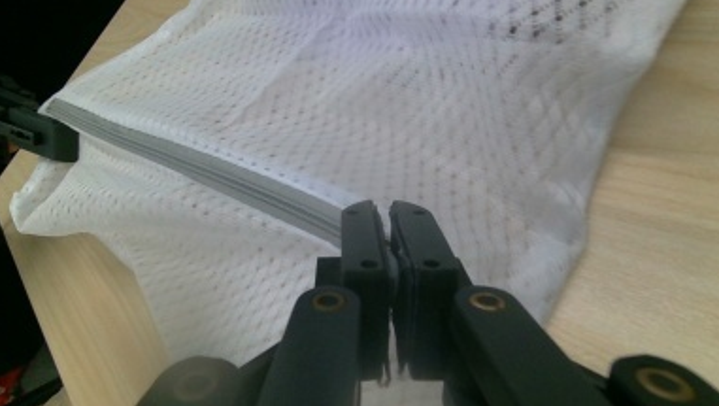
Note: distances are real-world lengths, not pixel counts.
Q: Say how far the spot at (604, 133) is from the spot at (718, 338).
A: approx 64 millimeters
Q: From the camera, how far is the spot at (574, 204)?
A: It's about 119 millimeters away.
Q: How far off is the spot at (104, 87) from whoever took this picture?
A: 214 millimeters, roughly.
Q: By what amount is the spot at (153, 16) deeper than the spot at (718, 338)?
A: That's about 298 millimeters.
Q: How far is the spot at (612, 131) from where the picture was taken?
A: The depth is 133 millimeters.
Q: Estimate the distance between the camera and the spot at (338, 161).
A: Maybe 170 millimeters.
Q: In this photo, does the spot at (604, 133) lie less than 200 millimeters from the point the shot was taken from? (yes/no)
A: yes
